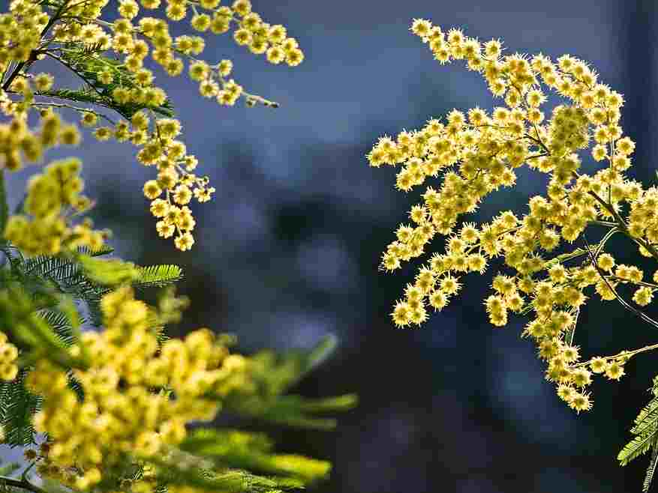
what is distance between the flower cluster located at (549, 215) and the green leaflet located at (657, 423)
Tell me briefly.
Straight-line distance, the flower cluster located at (549, 215) to the green leaflet located at (657, 423): 3.4 in.
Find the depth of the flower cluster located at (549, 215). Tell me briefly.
Looking through the camera, the flower cluster located at (549, 215) is about 17.2 in away.
